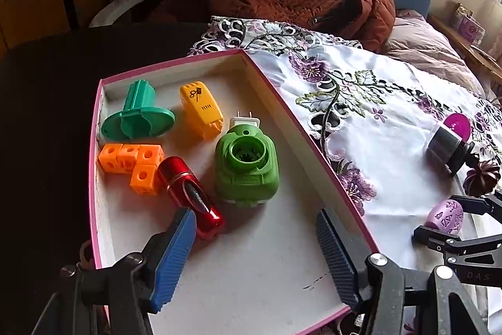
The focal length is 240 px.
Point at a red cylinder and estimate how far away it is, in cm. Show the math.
Location: (177, 178)
Endpoints: (177, 206), (202, 189)
Span in pixels = sqrt((202 - 177)^2 + (206 - 189)^2) = 30 px
True span: about 2.2 cm
Distance = focal length * true span / span in pixels = 240 * 2.2 / 30 = 17.6 cm
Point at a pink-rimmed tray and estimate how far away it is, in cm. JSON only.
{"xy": [255, 288], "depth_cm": 15.3}
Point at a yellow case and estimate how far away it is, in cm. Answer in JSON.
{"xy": [205, 118], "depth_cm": 21.2}
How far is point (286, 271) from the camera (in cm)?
16.2
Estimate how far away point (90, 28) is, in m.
0.41
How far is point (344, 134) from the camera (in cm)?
25.7
